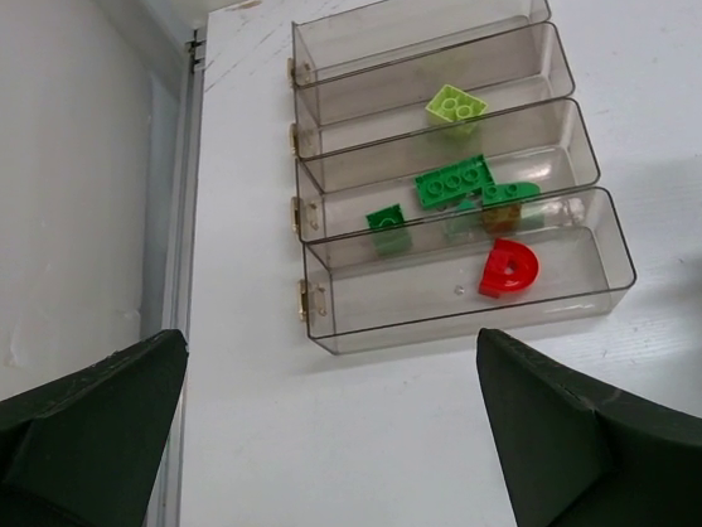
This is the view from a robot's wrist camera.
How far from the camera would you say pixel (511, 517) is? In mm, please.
335 millimeters
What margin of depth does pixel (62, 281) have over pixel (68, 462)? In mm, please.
356 millimeters
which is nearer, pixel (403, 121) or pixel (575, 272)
pixel (575, 272)
